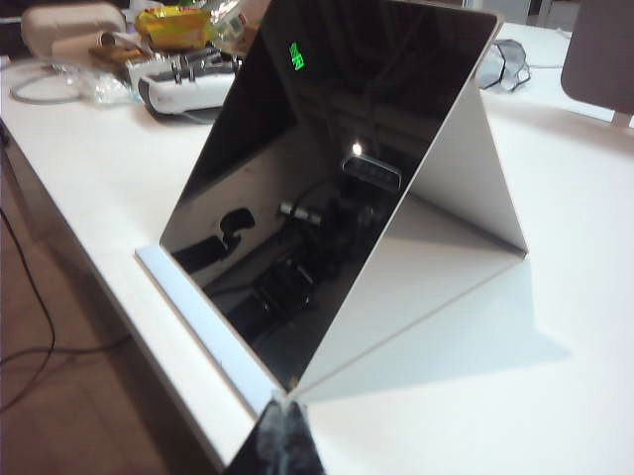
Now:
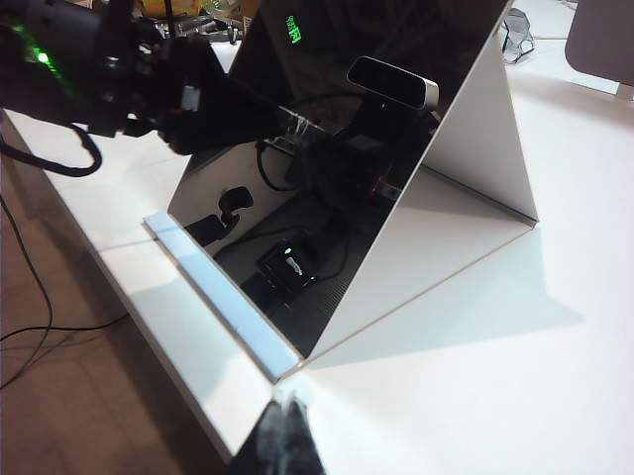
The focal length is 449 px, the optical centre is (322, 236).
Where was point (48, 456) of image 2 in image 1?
out of view
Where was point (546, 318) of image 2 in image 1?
[533, 352]
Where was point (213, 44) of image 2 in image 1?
[219, 76]
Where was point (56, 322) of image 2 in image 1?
[59, 344]
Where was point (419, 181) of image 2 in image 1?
[408, 212]
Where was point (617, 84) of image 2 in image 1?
[613, 112]
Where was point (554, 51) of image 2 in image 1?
[550, 80]
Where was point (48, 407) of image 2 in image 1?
[47, 430]
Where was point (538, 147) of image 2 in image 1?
[531, 177]
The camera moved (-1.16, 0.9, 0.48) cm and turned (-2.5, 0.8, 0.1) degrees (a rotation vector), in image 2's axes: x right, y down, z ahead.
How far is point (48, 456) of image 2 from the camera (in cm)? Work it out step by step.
Same point in image 1: out of view, so can't triangulate
Estimated depth ≈ 85.9 cm
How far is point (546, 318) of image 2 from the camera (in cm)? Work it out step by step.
Same point in image 1: (533, 352)
Lens distortion: small
Without the rotation = (533, 352) rotated by (2.5, -0.8, -0.1) degrees = (523, 330)
Parallax in x = 523 − 546 = -23 px
Pixels from centre = 523 − 322 = 201 px
Depth = (focal length × move right − pixels from centre × move ahead) / parallax = (449 × (-1.16) − 201 × 0.48) / (-23) = (-520.84 − 96.48) / (-23) = -617.32 / (-23) = 26.8 cm
